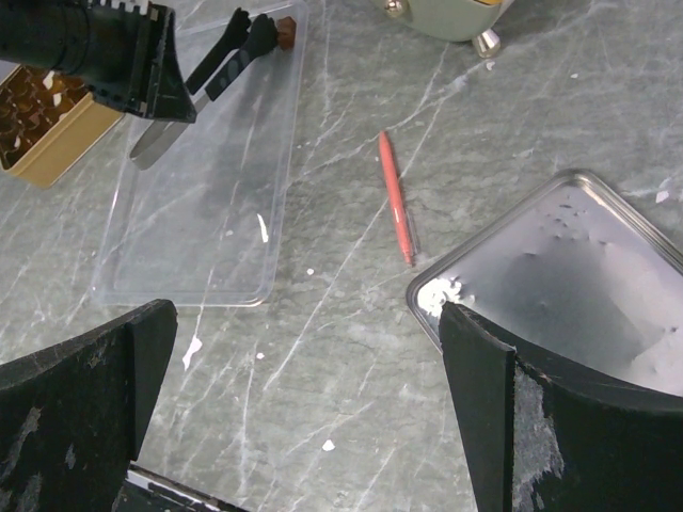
What's the depth to the table seen at (306, 331)?
=> about 43.7cm
How long would a straight line from the small brown chocolate seen at (285, 30) to the table seen at (306, 331) be?
=> about 36.2cm
nearer the camera? the point at (430, 250) or the point at (75, 264)
=> the point at (430, 250)
What depth would a depth sensor at the camera report for the small brown chocolate seen at (285, 30)?
=> about 55.0cm
what's the real distance the point at (319, 314) to the point at (430, 250)
=> about 11.9cm
Range to the point at (272, 239)?
=> about 48.2cm
Estimate the camera's range to the point at (66, 462).
=> about 8.6cm
Is the gap between the camera and the point at (319, 314) smaller than 30cm?
=> no
